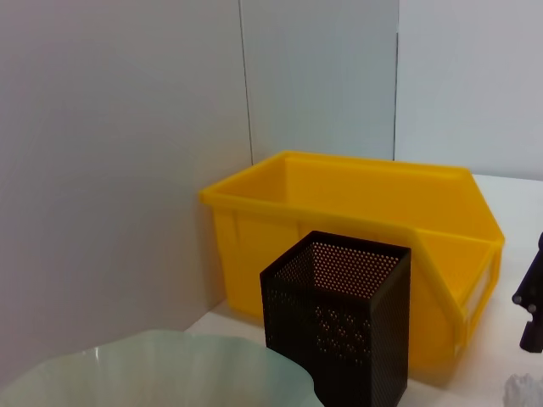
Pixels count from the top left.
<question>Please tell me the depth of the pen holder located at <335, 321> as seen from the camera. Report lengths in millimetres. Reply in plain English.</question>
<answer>The pen holder located at <335, 321> sits about 293 mm away.</answer>
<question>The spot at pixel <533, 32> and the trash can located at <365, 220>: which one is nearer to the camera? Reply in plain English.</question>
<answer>The trash can located at <365, 220>, it seems.</answer>
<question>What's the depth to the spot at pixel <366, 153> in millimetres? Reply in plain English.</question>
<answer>That's 750 mm.</answer>
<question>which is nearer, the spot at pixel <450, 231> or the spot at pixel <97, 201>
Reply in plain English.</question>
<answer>The spot at pixel <97, 201> is closer.</answer>
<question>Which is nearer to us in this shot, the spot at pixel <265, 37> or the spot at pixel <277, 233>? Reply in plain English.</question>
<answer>The spot at pixel <277, 233>, I think.</answer>
